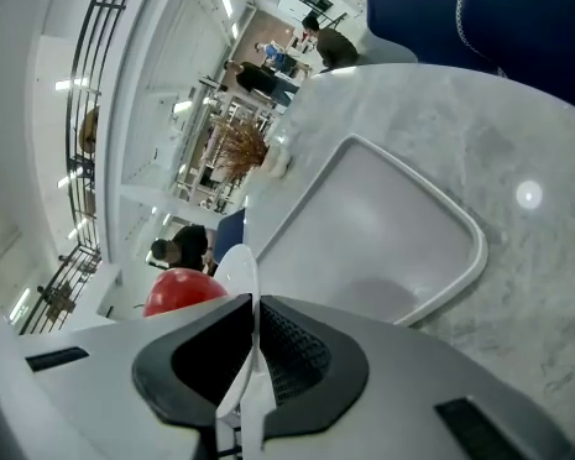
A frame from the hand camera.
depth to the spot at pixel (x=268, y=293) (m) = 0.39
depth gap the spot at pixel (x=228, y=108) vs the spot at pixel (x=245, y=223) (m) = 1.20
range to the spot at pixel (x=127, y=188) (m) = 2.30
